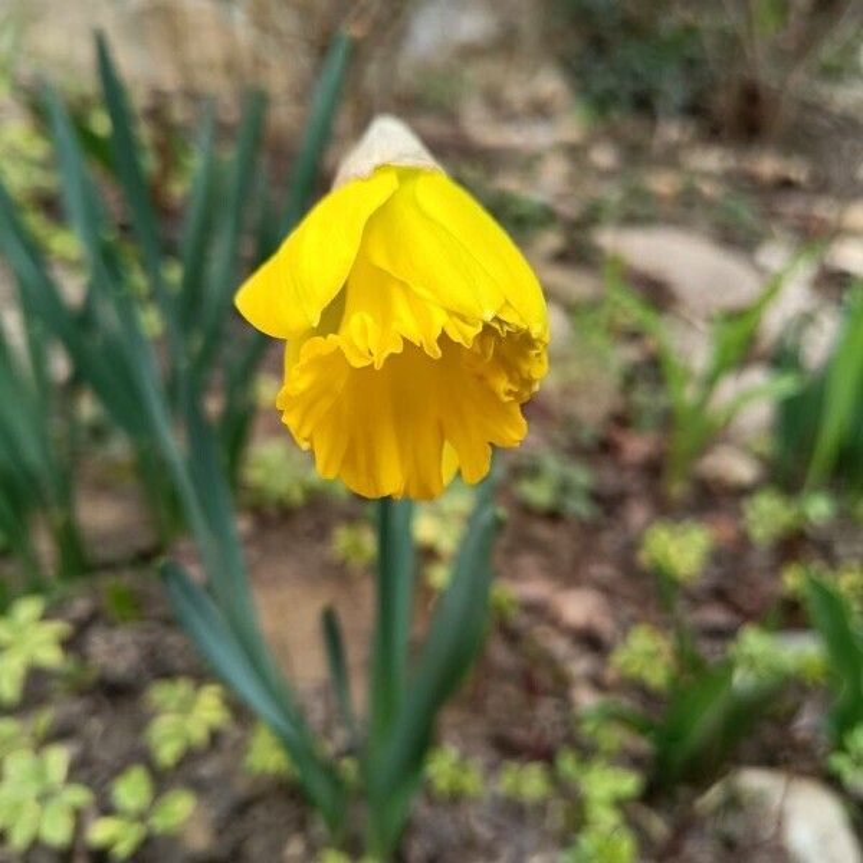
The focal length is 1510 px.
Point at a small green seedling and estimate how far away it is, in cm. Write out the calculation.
Pixel: (138, 814)
Opposite edges: (89, 845), (184, 788)
Apparent size = sqrt((184 - 89)^2 + (845 - 788)^2) = 111 px
Actual size ≈ 3.7 cm
Depth = focal length * actual size / apparent size = 1510 * 3.7 / 111 = 50.3 cm
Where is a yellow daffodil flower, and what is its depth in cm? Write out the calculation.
Pixel: (400, 324)
Opposite edges: (374, 122), (423, 496)
Apparent size = sqrt((423 - 374)^2 + (496 - 122)^2) = 377 px
Actual size ≈ 9.3 cm
Depth = focal length * actual size / apparent size = 1510 * 9.3 / 377 = 37.2 cm
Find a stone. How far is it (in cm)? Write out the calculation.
Pixel: (686, 266)
Opposite edges: (599, 232), (757, 297)
Apparent size = sqrt((757 - 599)^2 + (297 - 232)^2) = 171 px
Actual size ≈ 11.5 cm
Depth = focal length * actual size / apparent size = 1510 * 11.5 / 171 = 101.5 cm
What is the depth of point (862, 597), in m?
0.629
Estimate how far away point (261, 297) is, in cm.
37.3
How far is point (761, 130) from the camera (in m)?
1.321
